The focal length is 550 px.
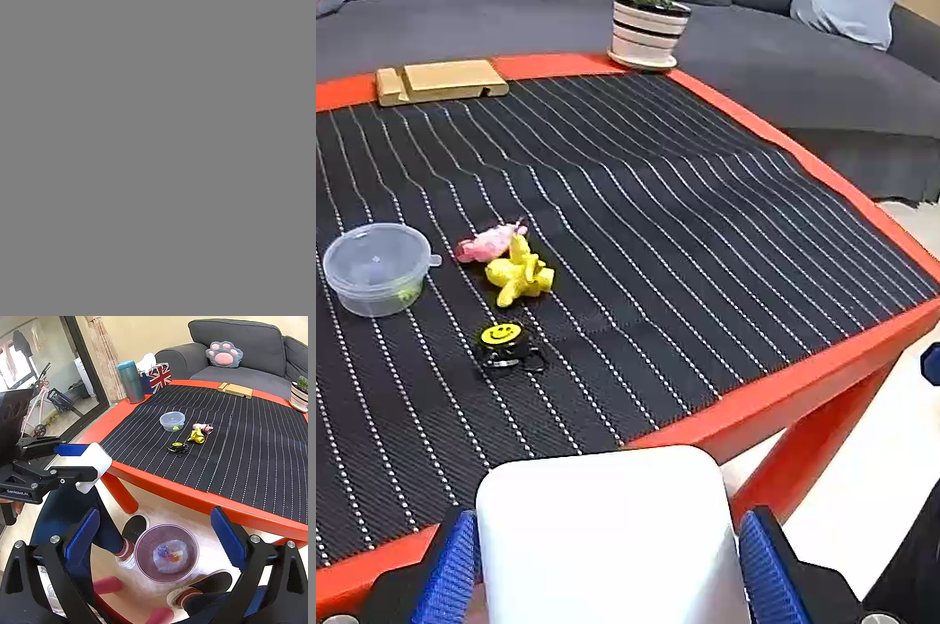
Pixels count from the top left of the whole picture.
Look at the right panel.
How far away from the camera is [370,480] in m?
0.209

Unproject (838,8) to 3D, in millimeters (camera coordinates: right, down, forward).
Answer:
(652, -964, 1450)

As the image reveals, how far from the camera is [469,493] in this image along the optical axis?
21.5cm

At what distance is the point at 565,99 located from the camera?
1.765 ft

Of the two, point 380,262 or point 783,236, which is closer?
point 380,262

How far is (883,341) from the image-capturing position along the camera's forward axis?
1.165 ft

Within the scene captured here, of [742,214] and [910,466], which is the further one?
[910,466]

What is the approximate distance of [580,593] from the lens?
100 millimetres

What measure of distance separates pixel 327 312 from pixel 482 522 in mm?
219

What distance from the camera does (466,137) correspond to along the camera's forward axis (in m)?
0.442

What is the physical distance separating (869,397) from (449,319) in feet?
1.433

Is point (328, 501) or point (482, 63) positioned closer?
point (328, 501)

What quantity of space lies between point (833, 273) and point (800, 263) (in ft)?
0.091

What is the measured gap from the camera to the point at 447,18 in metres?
0.857

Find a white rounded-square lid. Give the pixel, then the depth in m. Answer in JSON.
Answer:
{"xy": [613, 576], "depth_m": 0.103}

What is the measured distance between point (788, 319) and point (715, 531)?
25.0 cm

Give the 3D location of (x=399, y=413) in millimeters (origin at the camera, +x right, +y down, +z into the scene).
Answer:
(-106, 45, 236)

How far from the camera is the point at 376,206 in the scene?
1.113 feet
